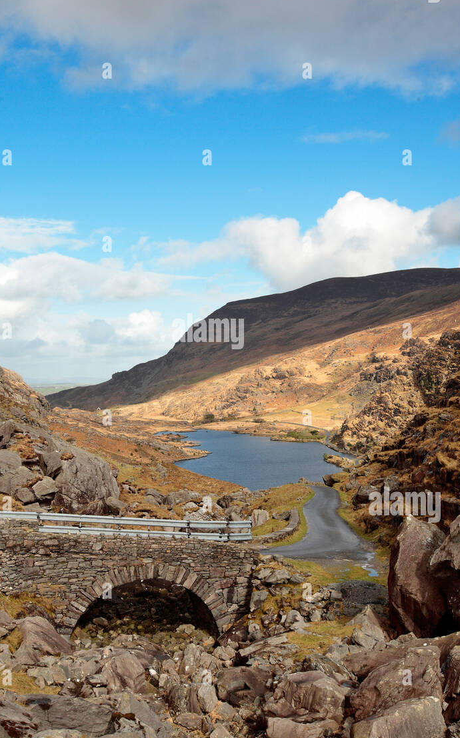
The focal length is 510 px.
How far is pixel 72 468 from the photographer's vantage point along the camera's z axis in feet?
129

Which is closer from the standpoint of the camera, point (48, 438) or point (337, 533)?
point (337, 533)

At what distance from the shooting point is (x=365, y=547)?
3360 centimetres

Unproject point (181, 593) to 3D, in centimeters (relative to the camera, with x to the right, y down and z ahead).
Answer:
(-293, 1355, 3084)

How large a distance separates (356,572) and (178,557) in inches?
381

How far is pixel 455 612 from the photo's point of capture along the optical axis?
16.1 meters

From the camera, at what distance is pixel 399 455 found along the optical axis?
50.8m

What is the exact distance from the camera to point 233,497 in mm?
58922

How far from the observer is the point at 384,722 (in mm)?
11644

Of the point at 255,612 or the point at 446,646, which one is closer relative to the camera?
the point at 446,646

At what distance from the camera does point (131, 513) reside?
4206 cm

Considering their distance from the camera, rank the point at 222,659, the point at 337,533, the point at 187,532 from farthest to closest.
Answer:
the point at 337,533 > the point at 187,532 > the point at 222,659

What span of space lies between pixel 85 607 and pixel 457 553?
16866mm

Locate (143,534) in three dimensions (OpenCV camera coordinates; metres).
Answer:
(-4.30, 8.16, 25.11)

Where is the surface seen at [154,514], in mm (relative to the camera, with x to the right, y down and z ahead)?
(-6514, 12510, 43768)

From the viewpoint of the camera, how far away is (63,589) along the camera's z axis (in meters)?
23.9

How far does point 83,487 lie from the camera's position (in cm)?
3902

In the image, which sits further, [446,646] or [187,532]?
[187,532]

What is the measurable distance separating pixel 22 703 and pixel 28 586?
10.1m

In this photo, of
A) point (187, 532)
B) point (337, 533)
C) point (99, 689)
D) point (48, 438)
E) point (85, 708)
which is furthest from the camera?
point (48, 438)

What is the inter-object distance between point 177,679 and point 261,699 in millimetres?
4404

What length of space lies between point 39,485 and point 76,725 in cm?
2387

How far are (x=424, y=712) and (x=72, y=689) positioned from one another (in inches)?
466
